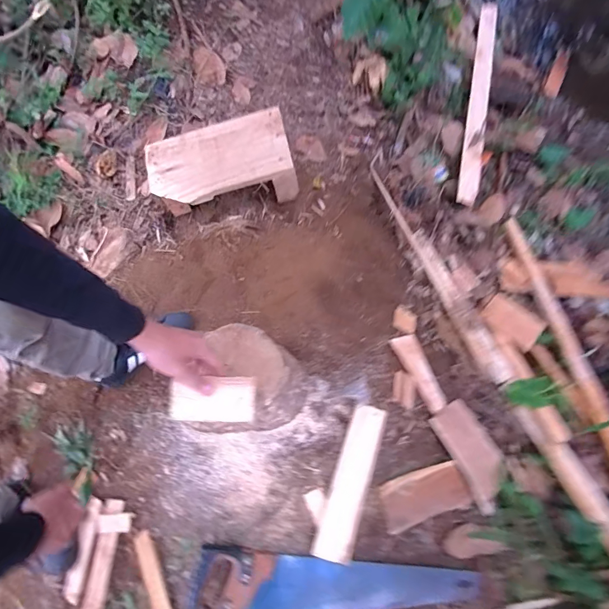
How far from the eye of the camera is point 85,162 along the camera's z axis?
1220mm

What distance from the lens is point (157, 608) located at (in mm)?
752

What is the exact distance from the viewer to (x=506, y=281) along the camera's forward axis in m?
1.11

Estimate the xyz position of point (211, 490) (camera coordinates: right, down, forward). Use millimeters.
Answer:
(-189, 379, 761)

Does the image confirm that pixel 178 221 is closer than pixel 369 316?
No

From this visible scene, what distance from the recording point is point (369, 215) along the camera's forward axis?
1.07m

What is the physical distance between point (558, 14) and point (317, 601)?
8.047 ft

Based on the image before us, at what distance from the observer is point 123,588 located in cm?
81.9

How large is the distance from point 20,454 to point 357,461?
899 millimetres

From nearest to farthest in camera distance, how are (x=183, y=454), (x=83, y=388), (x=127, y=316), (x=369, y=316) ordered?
1. (x=127, y=316)
2. (x=183, y=454)
3. (x=369, y=316)
4. (x=83, y=388)

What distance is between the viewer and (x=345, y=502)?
2.337 feet

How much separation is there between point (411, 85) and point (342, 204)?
496 millimetres

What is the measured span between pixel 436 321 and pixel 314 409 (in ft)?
1.41

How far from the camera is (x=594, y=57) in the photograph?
1673mm

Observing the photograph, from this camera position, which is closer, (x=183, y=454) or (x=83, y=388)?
(x=183, y=454)

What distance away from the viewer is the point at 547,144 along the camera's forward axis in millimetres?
1255

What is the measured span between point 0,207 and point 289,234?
698mm

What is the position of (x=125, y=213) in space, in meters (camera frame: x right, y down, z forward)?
(-0.543, -0.276, 1.131)

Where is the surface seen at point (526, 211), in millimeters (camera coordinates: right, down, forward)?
(709, -295, 1187)

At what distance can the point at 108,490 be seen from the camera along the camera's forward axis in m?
0.88

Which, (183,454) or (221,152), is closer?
(183,454)

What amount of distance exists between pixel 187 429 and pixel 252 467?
17.2 cm

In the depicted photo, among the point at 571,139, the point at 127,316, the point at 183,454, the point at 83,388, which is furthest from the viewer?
the point at 571,139
